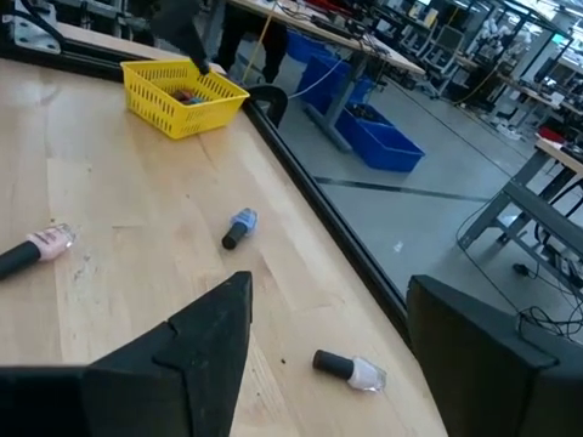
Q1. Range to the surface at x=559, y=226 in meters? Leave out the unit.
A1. 2.22

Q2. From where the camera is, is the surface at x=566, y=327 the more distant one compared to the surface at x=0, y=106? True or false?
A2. true

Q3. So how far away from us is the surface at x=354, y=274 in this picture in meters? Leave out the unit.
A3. 0.45

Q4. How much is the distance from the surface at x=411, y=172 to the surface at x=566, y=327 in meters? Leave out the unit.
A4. 1.62

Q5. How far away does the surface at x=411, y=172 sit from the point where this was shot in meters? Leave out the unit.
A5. 3.39

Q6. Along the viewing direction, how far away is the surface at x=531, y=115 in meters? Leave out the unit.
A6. 4.86

